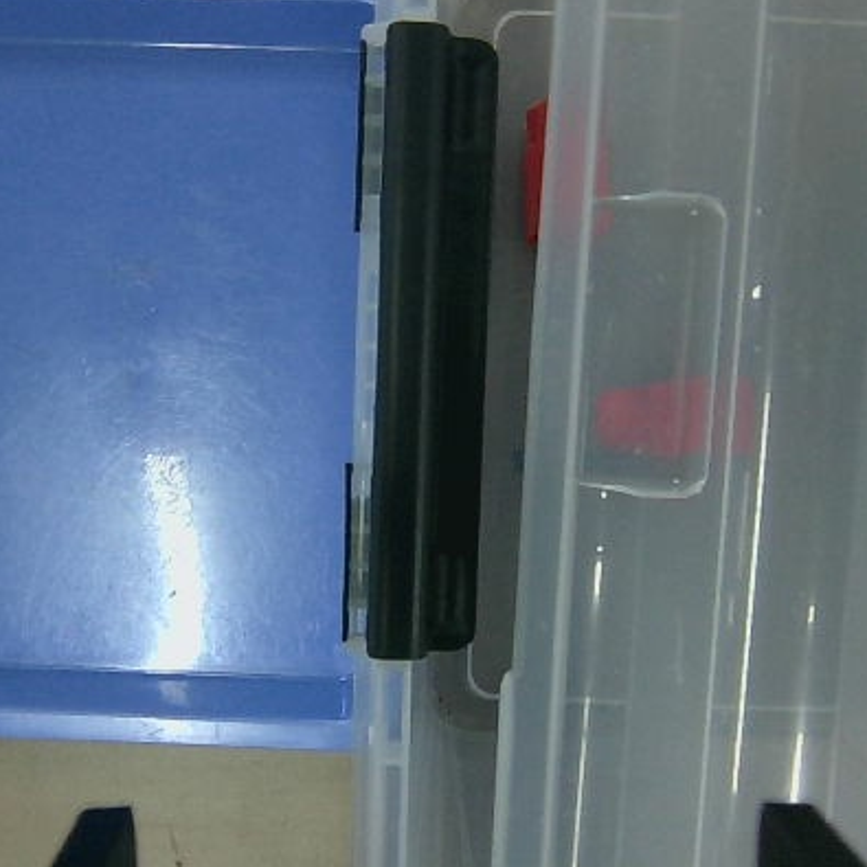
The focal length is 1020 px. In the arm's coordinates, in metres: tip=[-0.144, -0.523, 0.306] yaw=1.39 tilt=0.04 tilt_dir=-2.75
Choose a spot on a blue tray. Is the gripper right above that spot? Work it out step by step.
Blue tray: pixel (88, 257)
Spot straight below the gripper: (428, 618)
Error right in the image ≈ -0.146 m
Error up in the image ≈ 0.123 m
Image right, in the arm's axes = (cos(yaw), sin(yaw)) = (cos(1.39), sin(1.39)) = (0.180, 0.984)
Image up, in the arm's axes = (-sin(yaw), cos(yaw)) = (-0.984, 0.180)
Move = error right * image right + error up * image up = -0.146 * (0.180, 0.984) + 0.123 * (-0.984, 0.180) = (-0.147, -0.122) m
Target = tip + move = (-0.144, -0.523) + (-0.147, -0.122) = (-0.291, -0.645) m
Distance to move = sqrt((-0.147)^2 + (-0.122)^2) = 0.191 m
Lined up (within 0.02 m)? 0.191 >= 0.02, so no
